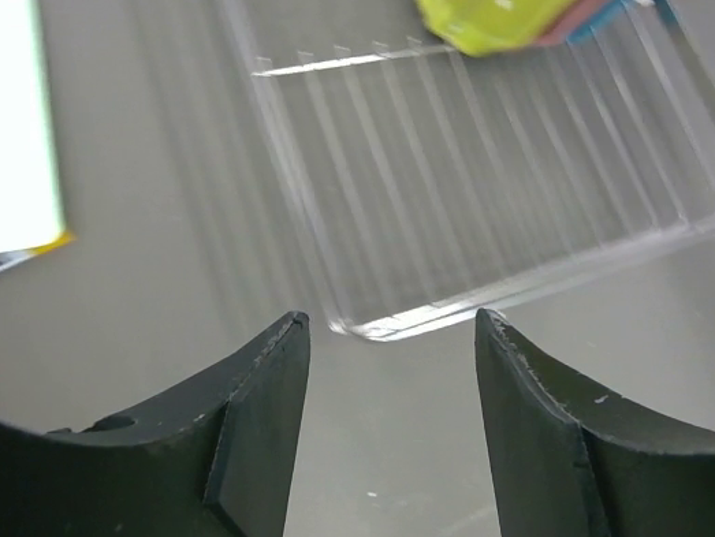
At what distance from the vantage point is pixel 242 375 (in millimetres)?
100

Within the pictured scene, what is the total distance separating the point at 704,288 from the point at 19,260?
0.516 meters

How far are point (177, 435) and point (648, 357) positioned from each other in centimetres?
43.1

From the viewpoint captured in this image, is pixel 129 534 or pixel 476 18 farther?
pixel 476 18

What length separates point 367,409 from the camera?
35.9 centimetres

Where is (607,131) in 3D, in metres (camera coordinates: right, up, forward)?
(0.224, 0.122, 0.461)

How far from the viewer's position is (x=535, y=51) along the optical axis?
18.37 inches

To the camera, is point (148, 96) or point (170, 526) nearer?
point (170, 526)

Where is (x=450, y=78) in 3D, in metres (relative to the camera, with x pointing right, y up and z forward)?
(0.078, 0.160, 0.440)

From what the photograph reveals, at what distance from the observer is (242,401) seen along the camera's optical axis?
0.089m

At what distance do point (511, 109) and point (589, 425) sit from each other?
1.368 feet

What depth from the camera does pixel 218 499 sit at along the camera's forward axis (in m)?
0.077

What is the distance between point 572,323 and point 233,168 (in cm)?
28.0

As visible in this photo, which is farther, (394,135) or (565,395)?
(394,135)

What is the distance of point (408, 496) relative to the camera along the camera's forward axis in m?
0.350

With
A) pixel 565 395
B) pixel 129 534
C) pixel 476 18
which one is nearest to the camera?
pixel 129 534

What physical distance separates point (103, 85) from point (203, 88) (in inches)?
2.64

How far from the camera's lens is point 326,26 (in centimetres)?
42.7

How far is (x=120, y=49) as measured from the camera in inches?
15.32

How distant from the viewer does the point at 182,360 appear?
34.4cm

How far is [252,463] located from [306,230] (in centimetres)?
29.5

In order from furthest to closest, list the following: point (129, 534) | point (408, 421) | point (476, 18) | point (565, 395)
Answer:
1. point (476, 18)
2. point (408, 421)
3. point (565, 395)
4. point (129, 534)

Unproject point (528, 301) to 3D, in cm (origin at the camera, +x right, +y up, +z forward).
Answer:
(13.1, -2.5, 40.3)
